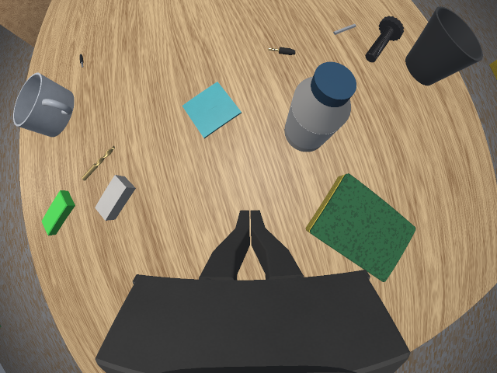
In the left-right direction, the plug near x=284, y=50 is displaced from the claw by 0.045 m to the right.
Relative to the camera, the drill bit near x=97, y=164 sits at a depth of 0.255 m.
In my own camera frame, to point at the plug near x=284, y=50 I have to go up.
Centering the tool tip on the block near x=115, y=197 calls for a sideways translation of 0.160 m to the left.
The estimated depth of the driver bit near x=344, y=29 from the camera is 0.245 m.
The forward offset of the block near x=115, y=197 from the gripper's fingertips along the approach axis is 0.080 m.
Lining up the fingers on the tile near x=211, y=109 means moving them 0.044 m to the left and 0.073 m up.
